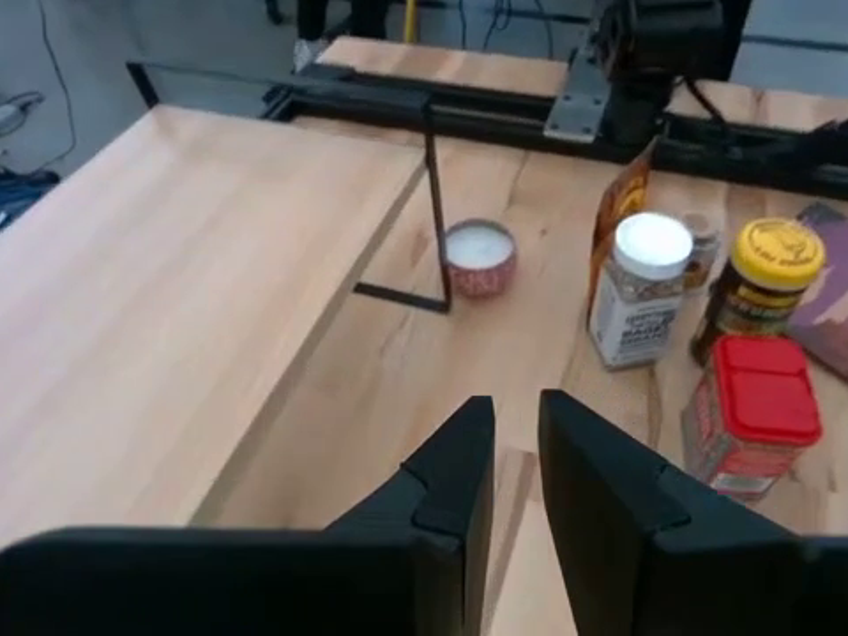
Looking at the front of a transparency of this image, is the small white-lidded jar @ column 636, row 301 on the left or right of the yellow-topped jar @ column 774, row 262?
left
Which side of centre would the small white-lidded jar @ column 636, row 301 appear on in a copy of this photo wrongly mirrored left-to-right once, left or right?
left
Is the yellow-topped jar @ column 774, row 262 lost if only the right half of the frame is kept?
no
